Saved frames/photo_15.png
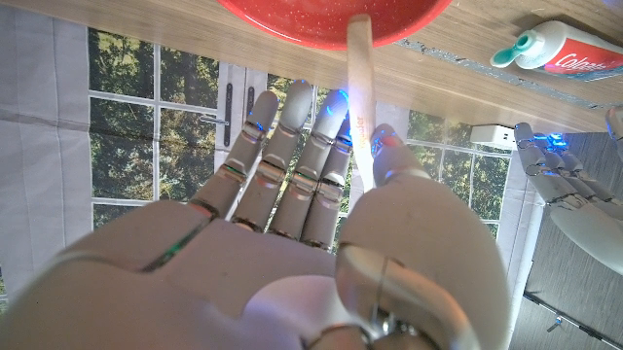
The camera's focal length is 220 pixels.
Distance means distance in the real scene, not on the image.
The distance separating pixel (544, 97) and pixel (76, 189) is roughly 89 cm.
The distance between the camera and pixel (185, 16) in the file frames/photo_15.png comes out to 31 cm.
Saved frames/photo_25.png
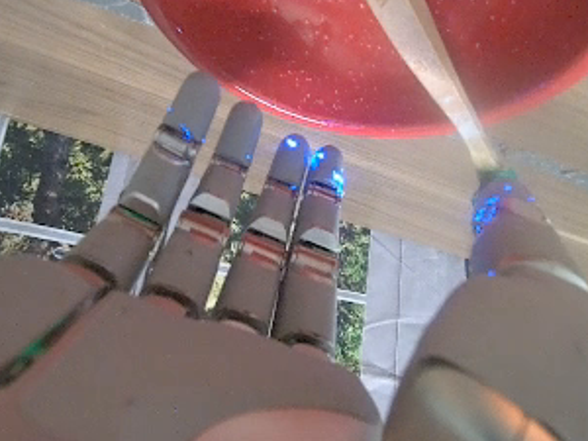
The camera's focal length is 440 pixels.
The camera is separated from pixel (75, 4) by 27 cm.
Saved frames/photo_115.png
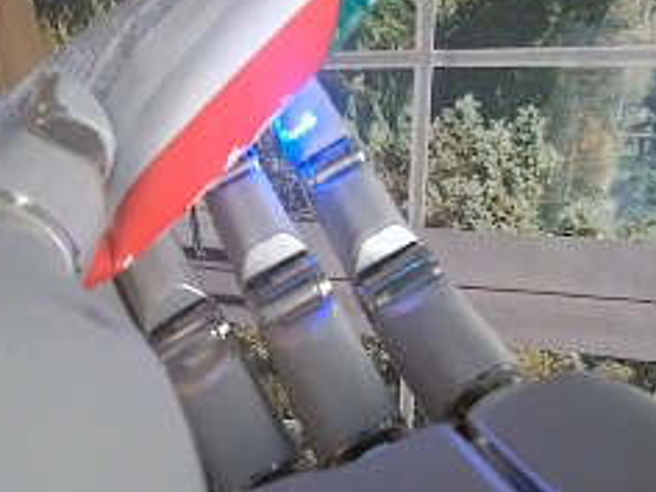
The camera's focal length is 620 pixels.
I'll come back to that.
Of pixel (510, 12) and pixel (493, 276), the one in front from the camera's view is pixel (510, 12).
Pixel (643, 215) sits 45 cm from the camera.
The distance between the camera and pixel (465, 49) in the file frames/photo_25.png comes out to 20 cm.
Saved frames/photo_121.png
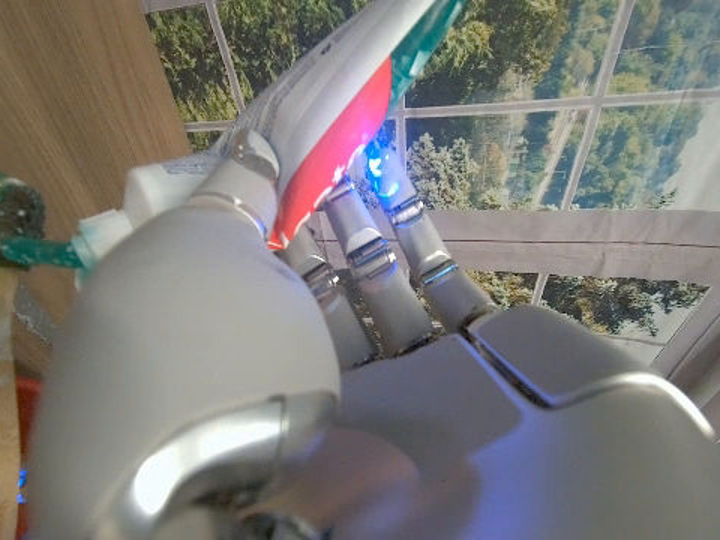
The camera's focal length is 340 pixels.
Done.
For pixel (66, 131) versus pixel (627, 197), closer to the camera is pixel (66, 131).
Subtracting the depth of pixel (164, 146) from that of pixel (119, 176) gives -6 cm.
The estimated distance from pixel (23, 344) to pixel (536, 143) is 52 cm.
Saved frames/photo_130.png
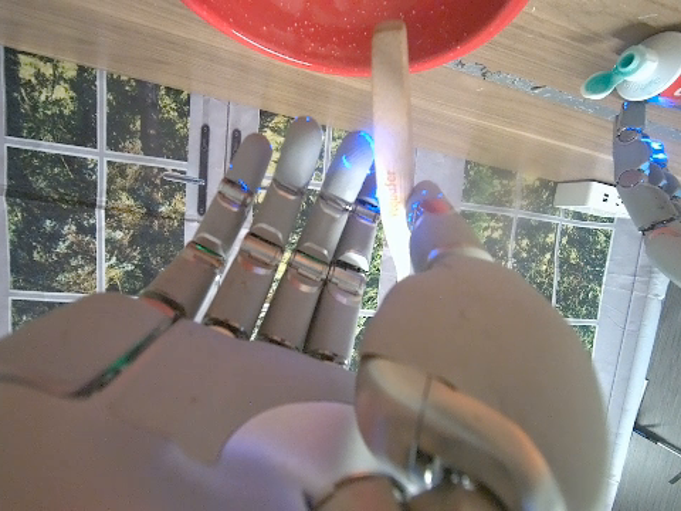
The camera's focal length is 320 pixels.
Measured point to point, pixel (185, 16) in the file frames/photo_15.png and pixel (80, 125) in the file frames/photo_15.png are 33 cm apart.
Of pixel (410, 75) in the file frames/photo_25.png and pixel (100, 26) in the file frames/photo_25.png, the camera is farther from pixel (100, 26) in the file frames/photo_25.png.
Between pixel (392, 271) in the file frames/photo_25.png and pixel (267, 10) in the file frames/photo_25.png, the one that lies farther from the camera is pixel (392, 271) in the file frames/photo_25.png.
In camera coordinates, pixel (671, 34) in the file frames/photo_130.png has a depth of 21 cm.
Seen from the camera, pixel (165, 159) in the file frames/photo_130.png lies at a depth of 47 cm.
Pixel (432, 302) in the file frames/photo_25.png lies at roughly 59 cm from the camera.
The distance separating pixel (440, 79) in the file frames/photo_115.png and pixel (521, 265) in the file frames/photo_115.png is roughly 14 cm.
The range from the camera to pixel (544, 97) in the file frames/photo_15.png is 37 cm.
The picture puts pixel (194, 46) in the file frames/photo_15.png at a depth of 40 cm.
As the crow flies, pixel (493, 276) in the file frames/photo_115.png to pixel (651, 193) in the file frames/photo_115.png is 11 cm.
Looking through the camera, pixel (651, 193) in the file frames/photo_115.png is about 44 cm away.
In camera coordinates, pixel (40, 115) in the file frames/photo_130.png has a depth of 43 cm.
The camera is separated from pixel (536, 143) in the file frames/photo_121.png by 38 cm.
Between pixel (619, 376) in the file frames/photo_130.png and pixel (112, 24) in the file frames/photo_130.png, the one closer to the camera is pixel (112, 24) in the file frames/photo_130.png.
